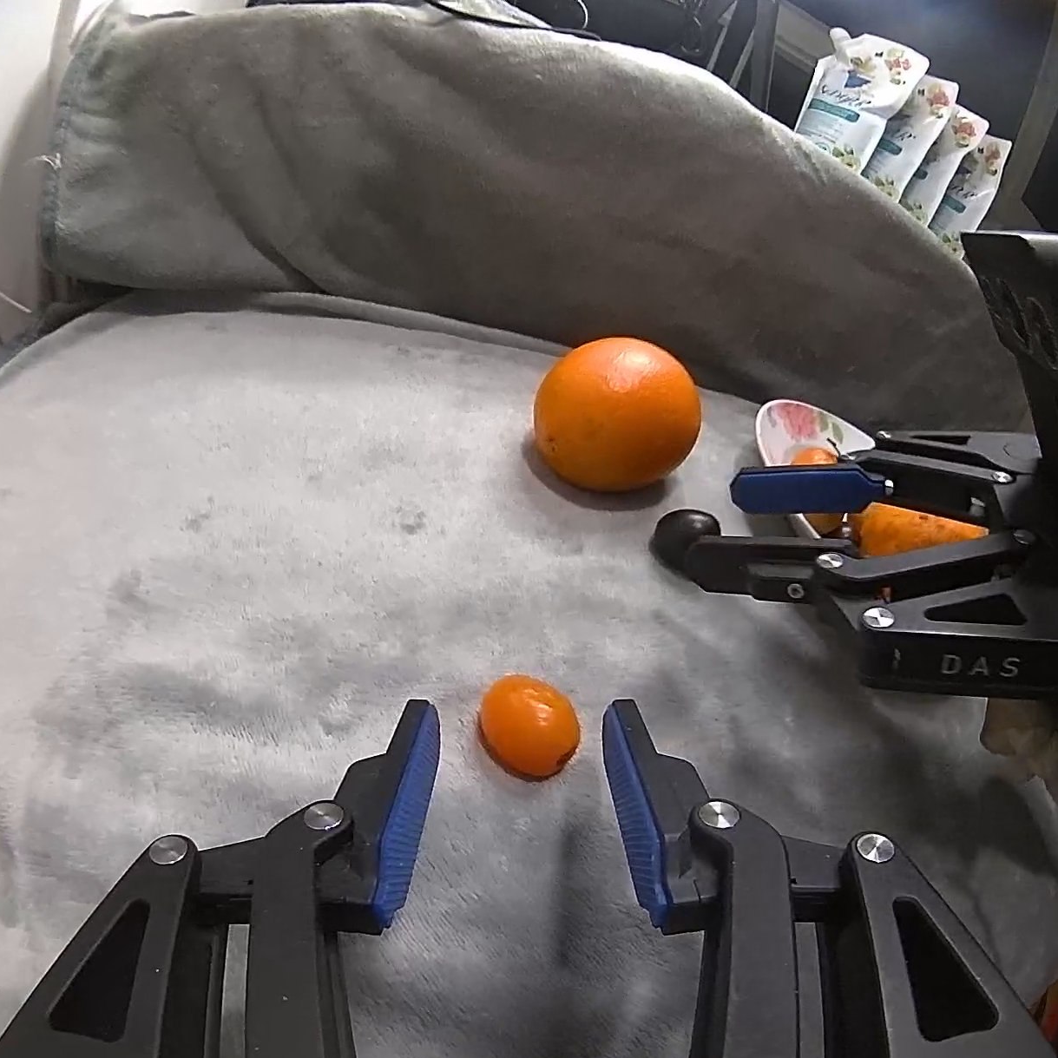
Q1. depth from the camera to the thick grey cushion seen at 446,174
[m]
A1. 0.217 m

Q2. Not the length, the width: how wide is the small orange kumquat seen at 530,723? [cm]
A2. 2.9 cm

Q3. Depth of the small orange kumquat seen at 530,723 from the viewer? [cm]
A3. 13.1 cm

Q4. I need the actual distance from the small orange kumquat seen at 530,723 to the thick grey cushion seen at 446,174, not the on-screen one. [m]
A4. 0.263 m

